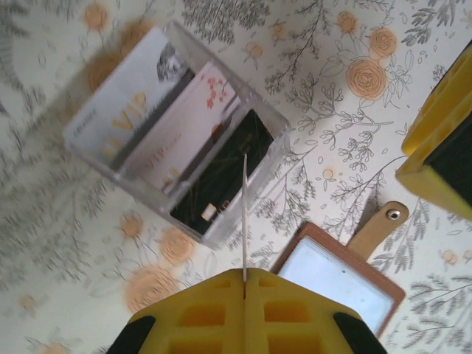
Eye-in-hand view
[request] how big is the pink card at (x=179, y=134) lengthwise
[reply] 3.3 inches
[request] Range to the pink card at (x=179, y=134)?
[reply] 7.3 inches
